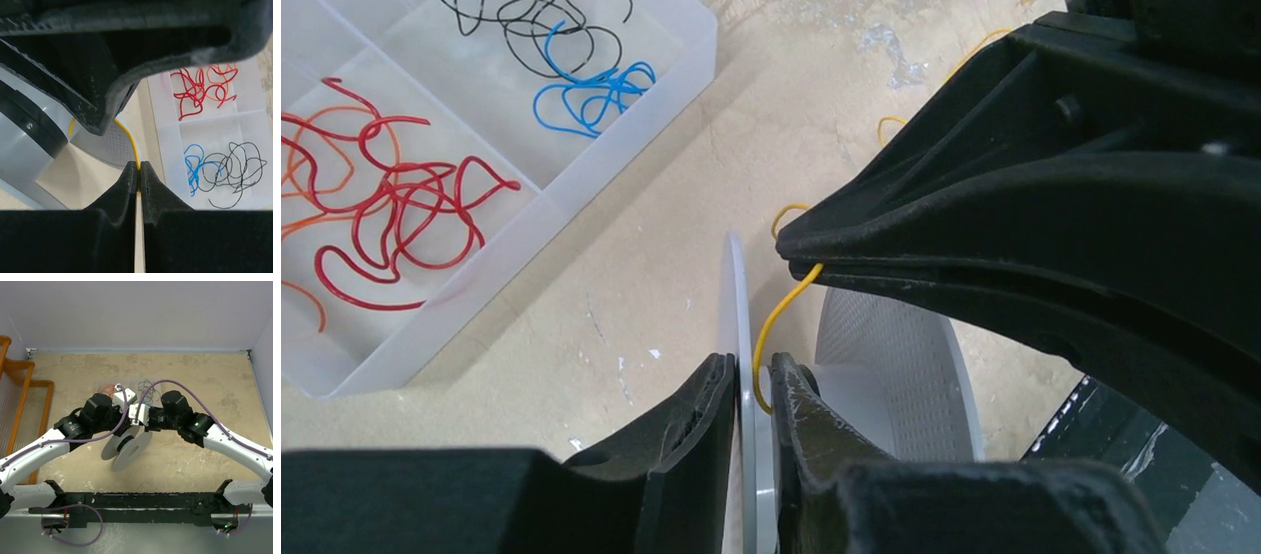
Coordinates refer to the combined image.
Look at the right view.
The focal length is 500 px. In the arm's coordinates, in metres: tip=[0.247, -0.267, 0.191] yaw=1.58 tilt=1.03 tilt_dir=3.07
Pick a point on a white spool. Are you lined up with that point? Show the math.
White spool: at (894, 346)
Going straight down, the gripper lands at: (726, 370)
Offset right in the image: about 0.053 m
Offset up in the image: about 0.008 m
Image right, in the arm's axes = (cos(yaw), sin(yaw)) = (cos(1.58), sin(1.58)) = (-0.009, 1.000)
Image up, in the arm's axes = (-sin(yaw), cos(yaw)) = (-1.000, -0.009)
Move = offset right * image right + offset up * image up = 0.053 * (-0.009, 1.000) + 0.008 * (-1.000, -0.009) = (-0.008, 0.053) m
Goal = tip + move = (0.247, -0.267) + (-0.008, 0.053) = (0.239, -0.214) m
Distance to move = sqrt((-0.008)^2 + 0.053^2) = 0.054 m
Lined up (within 0.02 m)? 0.054 >= 0.02, so no
